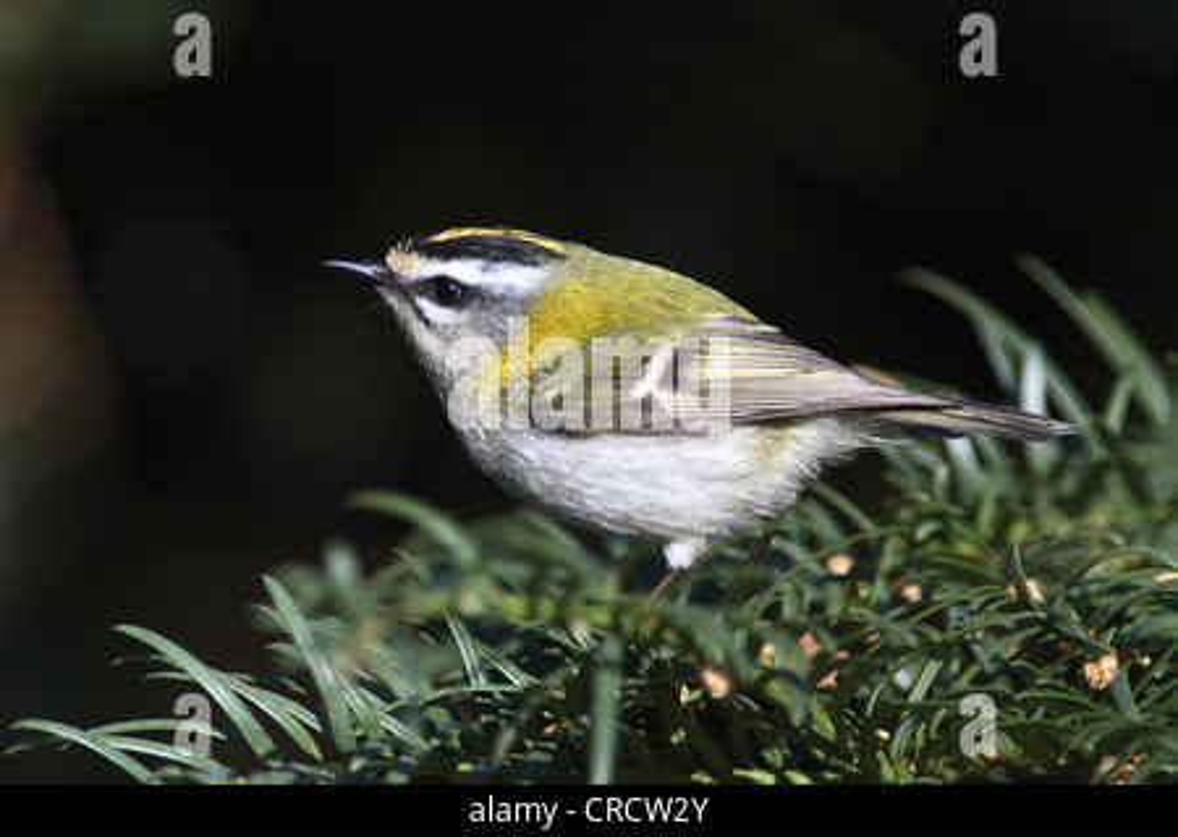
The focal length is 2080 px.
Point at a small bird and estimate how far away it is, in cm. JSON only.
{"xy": [640, 385], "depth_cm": 24.4}
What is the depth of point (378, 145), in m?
0.301
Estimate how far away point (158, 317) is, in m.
0.312
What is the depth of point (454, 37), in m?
0.301
